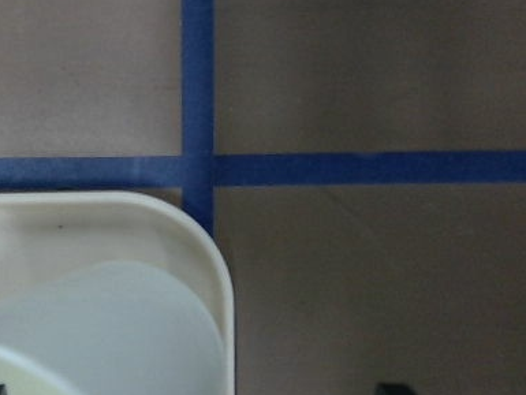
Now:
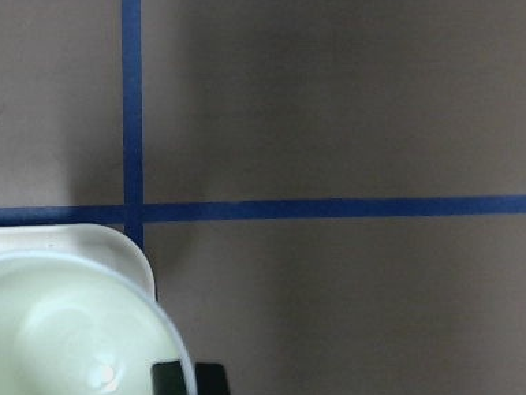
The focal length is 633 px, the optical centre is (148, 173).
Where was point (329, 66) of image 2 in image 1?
out of view
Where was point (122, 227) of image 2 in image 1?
[178, 195]
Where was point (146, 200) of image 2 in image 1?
[220, 148]
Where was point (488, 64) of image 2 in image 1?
out of view
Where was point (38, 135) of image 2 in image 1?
[42, 39]
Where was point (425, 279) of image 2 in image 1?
out of view
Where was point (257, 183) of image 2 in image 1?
[409, 123]
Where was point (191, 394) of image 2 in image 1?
on the gripper
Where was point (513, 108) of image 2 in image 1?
out of view
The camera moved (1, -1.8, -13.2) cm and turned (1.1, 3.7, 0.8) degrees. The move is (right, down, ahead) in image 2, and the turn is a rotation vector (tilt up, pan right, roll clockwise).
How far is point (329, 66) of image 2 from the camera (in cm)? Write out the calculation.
Match in image 1: out of view, so can't triangulate
Depth ≈ 33.0 cm
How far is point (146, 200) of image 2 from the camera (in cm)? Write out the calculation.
Match in image 1: (220, 148)
Lens distortion: small
Corrected for the turn = (220, 148) rotated by (-1.1, -3.7, -0.8) degrees = (179, 160)
Disparity in y = 160 - 200 = -40 px
Pixels from centre = 160 - 173 = -13 px
Depth = (focal length * move down - pixels from centre * move ahead) / disparity = (633 * (-1.8) - (-13) * (-13.2)) / (-40) = (-1139.4 - 171.6) / (-40) = -1311 / (-40) = 32.8 cm
